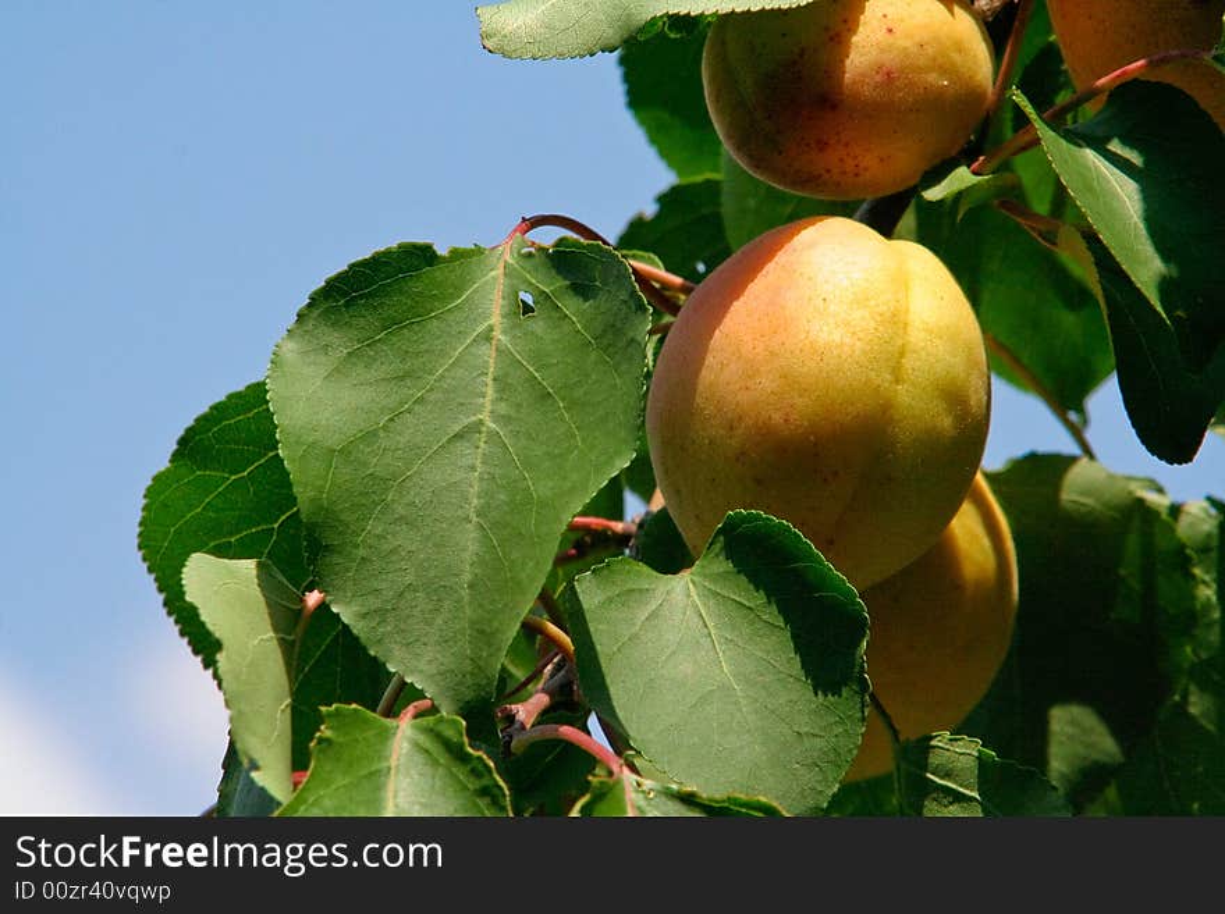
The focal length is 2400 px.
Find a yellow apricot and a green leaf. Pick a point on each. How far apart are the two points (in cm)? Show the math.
Yellow apricot: at (824, 395), depth ≈ 31.1 cm
Green leaf: at (457, 437), depth ≈ 30.7 cm
Offset in the image plane ≈ 4.8 cm
Depth offset = 31.1 − 30.7 = 0.4 cm
Distance = √(offset in the image plane² + depth offset²) = √(4.8² + 0.4²) = 4.8 cm
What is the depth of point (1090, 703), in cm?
39.2
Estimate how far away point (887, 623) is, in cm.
35.1
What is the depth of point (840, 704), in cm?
29.8
